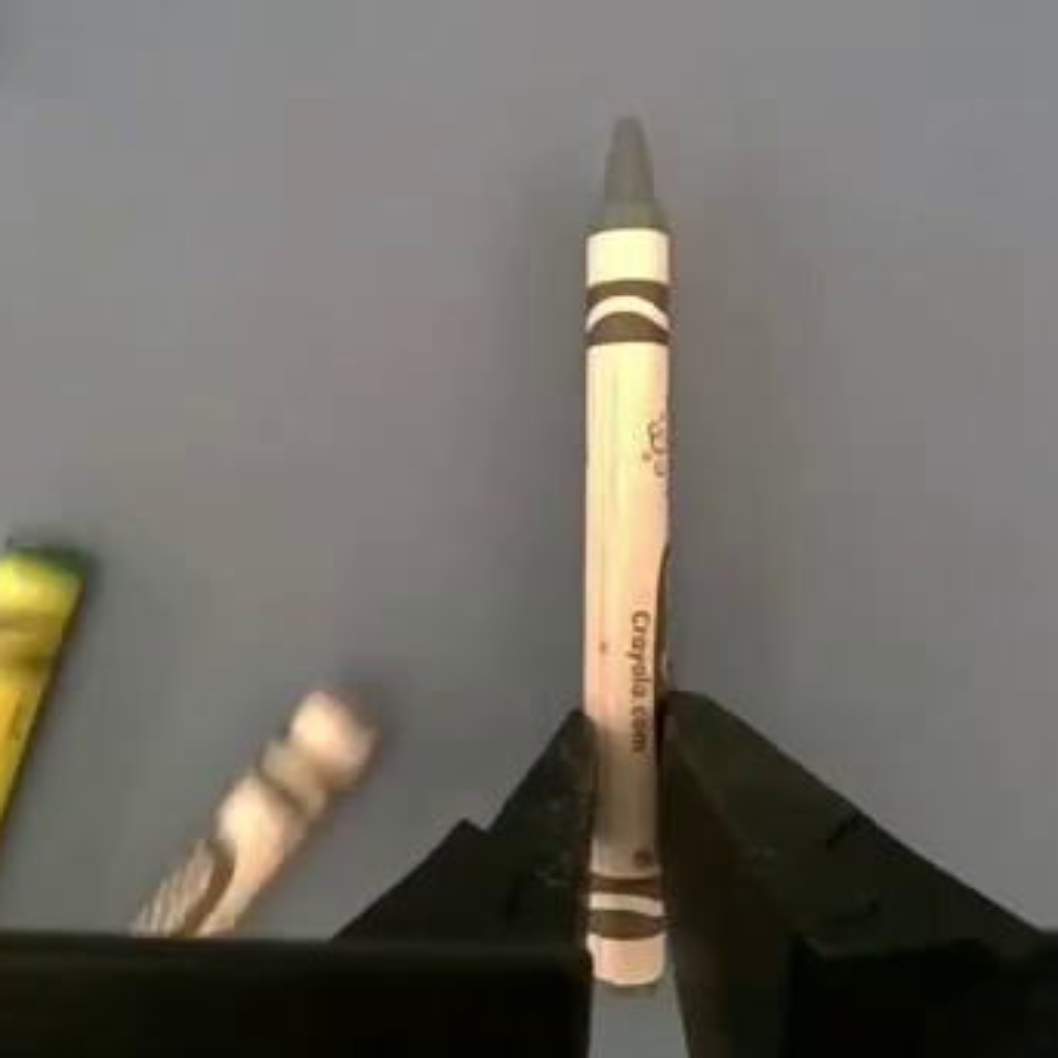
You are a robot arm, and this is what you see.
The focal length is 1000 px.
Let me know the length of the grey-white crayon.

It's about 9.0 cm long.

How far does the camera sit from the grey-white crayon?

Around 10.0 cm.

